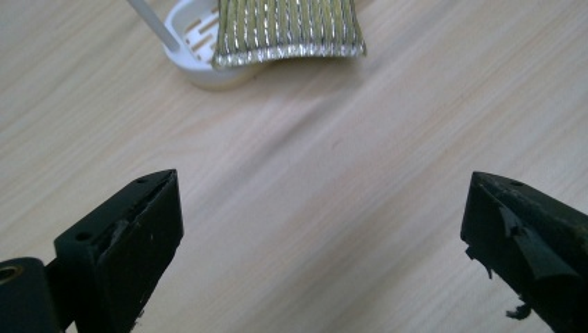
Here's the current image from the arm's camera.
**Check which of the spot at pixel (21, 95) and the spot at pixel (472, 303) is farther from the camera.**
The spot at pixel (21, 95)

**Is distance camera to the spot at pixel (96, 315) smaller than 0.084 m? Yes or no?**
Yes

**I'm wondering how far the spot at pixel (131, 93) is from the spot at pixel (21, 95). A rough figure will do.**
About 0.10 m

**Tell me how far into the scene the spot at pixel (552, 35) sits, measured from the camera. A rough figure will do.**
About 0.18 m

